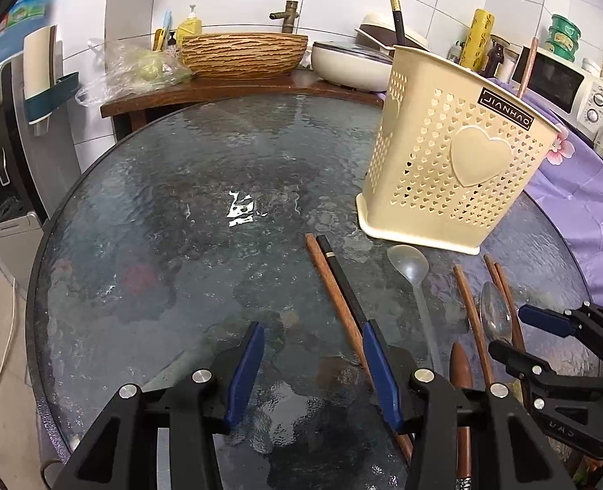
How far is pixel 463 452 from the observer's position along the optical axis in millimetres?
95

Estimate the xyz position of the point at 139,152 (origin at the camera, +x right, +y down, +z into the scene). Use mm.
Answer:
(-221, -127, 291)

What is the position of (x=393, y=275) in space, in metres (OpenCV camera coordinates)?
(0.071, 0.023, 0.194)

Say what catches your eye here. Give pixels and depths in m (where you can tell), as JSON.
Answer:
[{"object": "cream perforated utensil holder", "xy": [456, 168], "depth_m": 0.160}, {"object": "white pot", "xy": [345, 63], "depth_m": 0.577}, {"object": "woven basket", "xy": [243, 53], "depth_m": 0.515}, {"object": "microwave", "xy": [567, 87]}, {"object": "water dispenser", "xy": [0, 112]}, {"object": "round glass table", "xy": [187, 228]}]

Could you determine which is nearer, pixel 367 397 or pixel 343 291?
pixel 367 397

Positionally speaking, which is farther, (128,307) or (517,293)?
(517,293)

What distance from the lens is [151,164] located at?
27.1 cm

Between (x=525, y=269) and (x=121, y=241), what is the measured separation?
420 millimetres

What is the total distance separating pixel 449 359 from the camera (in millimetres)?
148

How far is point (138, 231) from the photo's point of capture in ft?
0.639

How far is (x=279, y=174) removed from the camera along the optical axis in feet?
0.900

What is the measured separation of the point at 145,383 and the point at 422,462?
145mm

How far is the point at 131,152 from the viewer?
0.291m

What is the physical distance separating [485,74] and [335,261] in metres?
1.129

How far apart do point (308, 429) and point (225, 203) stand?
19.3 cm

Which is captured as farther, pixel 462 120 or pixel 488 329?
pixel 488 329

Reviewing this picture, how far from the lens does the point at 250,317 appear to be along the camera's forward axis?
15.8 cm

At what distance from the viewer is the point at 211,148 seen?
12.00 inches
